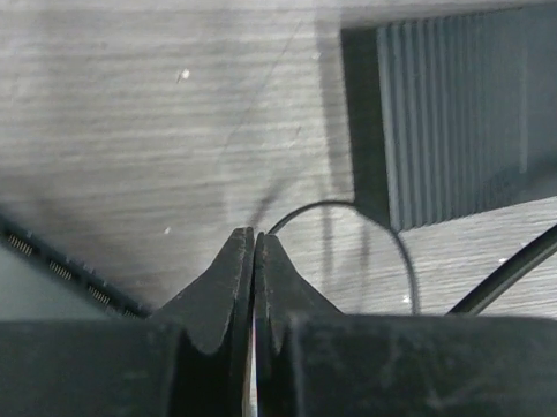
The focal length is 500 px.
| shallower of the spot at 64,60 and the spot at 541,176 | the spot at 64,60 |
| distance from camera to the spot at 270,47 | 16.3 cm |
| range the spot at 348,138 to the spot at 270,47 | 4.2 cm |
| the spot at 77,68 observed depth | 15.0 cm |
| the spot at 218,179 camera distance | 17.0 cm |
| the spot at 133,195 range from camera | 16.4 cm |
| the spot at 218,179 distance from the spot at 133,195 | 2.9 cm |
